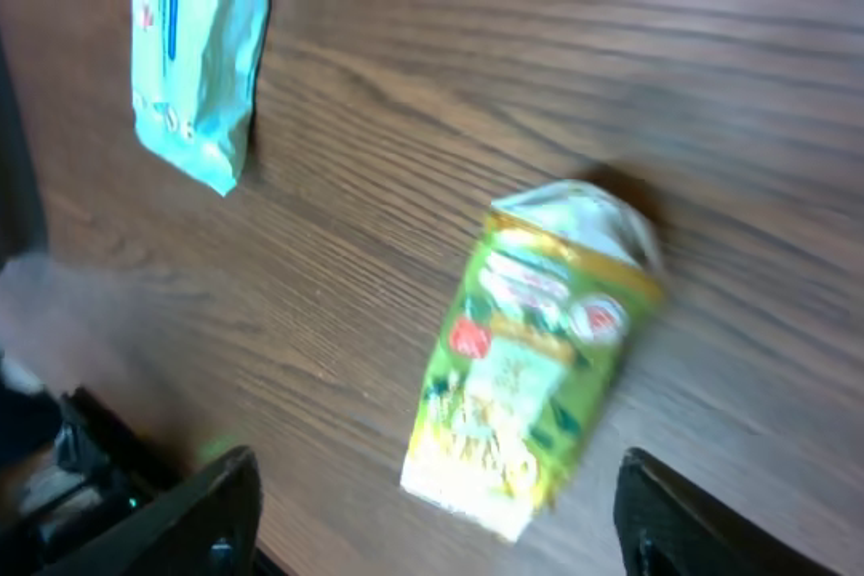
Operator: How far from the tips of my gripper is the green packet @ <559, 293>? A rough figure will do.
Robot: 7 centimetres
